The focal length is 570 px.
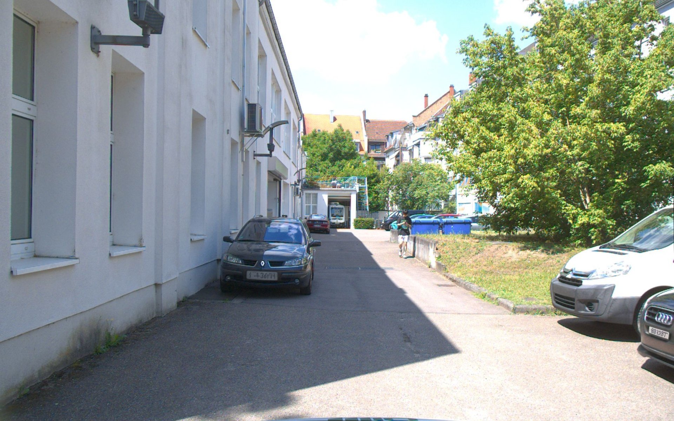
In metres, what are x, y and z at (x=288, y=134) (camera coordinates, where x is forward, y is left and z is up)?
(35.58, 3.39, 4.35)

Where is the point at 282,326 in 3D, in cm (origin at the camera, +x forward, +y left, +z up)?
(797, 84, -160)

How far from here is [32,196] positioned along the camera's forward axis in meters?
5.52

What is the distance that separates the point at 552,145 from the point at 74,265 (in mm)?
13461

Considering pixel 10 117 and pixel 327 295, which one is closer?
pixel 10 117

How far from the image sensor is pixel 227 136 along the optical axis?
1302cm

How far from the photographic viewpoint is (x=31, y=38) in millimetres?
5434

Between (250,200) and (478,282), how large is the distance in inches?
304

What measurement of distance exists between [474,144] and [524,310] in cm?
1031

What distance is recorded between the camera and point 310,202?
59865 mm

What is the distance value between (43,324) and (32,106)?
1.99 m

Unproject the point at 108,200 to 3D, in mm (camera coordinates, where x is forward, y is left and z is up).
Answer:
(6327, 2612, 65)

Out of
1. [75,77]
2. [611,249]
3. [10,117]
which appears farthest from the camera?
[611,249]

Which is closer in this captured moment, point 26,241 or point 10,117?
point 10,117

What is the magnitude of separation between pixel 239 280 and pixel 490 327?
453cm

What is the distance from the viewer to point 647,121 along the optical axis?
1558 centimetres

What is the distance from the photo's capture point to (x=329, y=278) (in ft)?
47.7

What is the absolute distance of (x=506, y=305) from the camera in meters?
10.0

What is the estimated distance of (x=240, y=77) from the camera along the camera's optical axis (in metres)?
15.5

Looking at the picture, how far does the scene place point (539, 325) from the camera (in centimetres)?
855

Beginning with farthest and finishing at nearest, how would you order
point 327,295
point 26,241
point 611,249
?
1. point 327,295
2. point 611,249
3. point 26,241

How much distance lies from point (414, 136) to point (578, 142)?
203ft

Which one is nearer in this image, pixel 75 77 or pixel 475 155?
pixel 75 77
